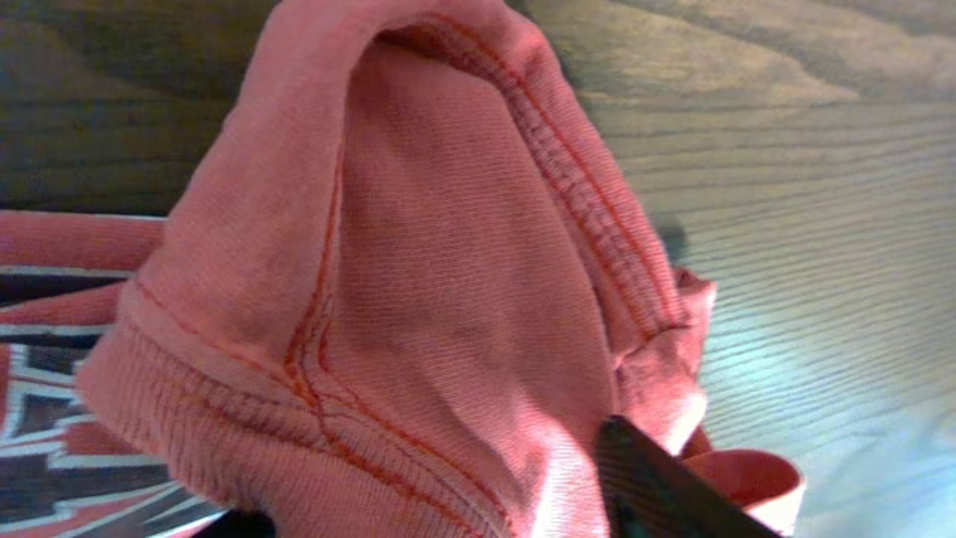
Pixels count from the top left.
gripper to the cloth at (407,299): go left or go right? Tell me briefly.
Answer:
My answer: left.
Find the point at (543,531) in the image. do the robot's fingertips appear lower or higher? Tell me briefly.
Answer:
The robot's fingertips are higher in the image.
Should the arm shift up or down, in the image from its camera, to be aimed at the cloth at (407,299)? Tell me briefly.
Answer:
Move the hand up.
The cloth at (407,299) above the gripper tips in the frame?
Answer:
Yes.
